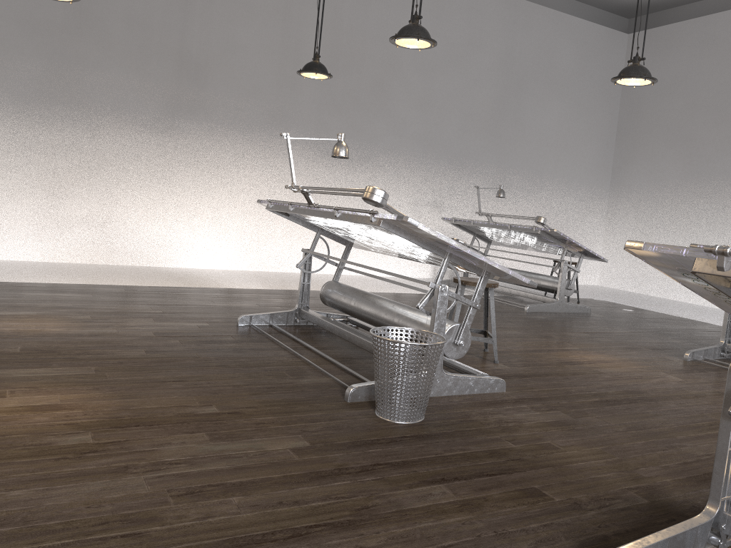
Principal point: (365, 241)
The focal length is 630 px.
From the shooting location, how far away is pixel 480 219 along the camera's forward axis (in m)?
9.69

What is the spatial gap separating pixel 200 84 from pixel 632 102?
7.23 meters

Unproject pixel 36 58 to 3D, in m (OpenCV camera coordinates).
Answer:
(-3.46, -1.92, 6.65)

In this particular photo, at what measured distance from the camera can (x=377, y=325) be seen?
3.99 meters

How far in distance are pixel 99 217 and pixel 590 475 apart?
20.2 feet

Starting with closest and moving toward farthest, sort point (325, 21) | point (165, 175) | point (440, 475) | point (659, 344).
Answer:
point (440, 475), point (659, 344), point (165, 175), point (325, 21)

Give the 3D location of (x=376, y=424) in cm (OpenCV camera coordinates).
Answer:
(5, 80, 274)

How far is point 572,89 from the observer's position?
1035 centimetres

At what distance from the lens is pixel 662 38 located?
10255 mm

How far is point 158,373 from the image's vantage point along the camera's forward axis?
3.16m

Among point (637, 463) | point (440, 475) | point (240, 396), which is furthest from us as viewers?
point (240, 396)

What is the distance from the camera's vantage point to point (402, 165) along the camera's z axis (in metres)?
8.92

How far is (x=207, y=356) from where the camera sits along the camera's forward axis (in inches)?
141

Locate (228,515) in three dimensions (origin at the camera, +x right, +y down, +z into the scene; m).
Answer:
(-0.40, 0.80, 1.84)

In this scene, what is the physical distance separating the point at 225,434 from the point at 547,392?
1929 millimetres

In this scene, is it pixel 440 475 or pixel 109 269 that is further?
pixel 109 269

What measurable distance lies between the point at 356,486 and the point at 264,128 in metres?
6.33

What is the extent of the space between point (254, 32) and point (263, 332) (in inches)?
185

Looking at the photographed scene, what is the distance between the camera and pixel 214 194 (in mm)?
7686

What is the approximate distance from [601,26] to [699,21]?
4.80 ft

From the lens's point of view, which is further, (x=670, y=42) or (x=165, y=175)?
(x=670, y=42)

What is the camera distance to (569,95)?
1032 centimetres

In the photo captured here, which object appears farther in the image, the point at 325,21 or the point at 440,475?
the point at 325,21
